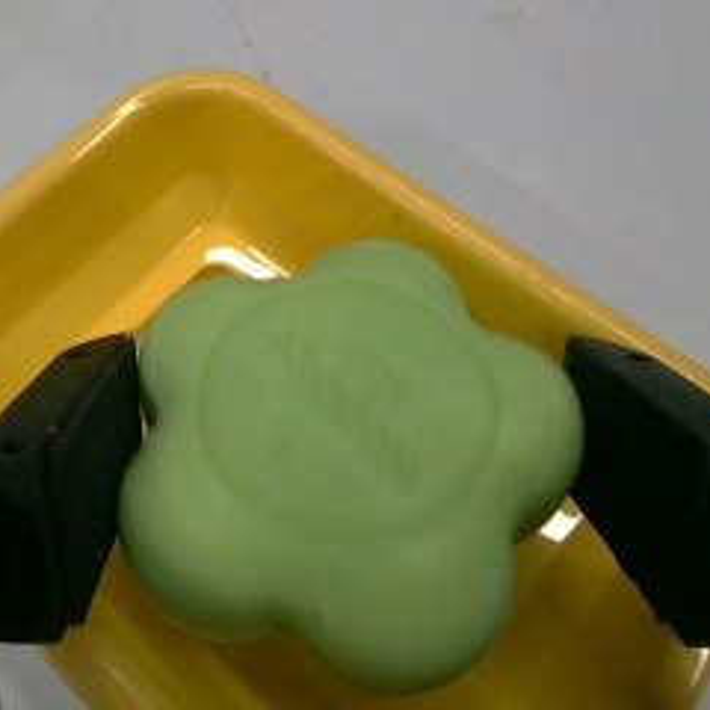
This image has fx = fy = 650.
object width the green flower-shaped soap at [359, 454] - 5.1cm
